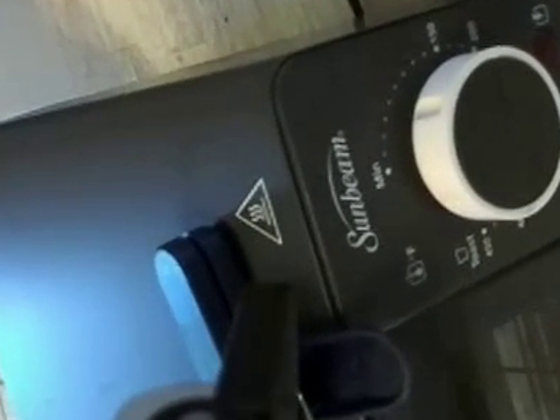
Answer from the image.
1. For this image, determine the depth of the spot at pixel (279, 123).
23.2 cm.
2. Does the spot at pixel (140, 7) lie farther from the camera than the spot at pixel (274, 20)? Yes or no?
Yes.
3. Any idea how far the spot at pixel (546, 32) is from the spot at pixel (279, 123)?
8.4 cm.
4. Estimate, in the real 3D scene, the distance from the spot at pixel (267, 194) to the spot at pixel (75, 371).
13.7 cm.
5. I'd like the distance from the camera to the spot at pixel (293, 205).
23.6 cm.
6. Quick one: the spot at pixel (75, 371) nearer the lens than the spot at pixel (267, 194)? Yes or no?
No.
7. Work out how far the spot at pixel (546, 32) is from the camera's viewpoint.
27.0 cm.
8. Roughly how far is the spot at pixel (274, 20) from the spot at pixel (140, 7) in the actual scene?
11.1 cm.
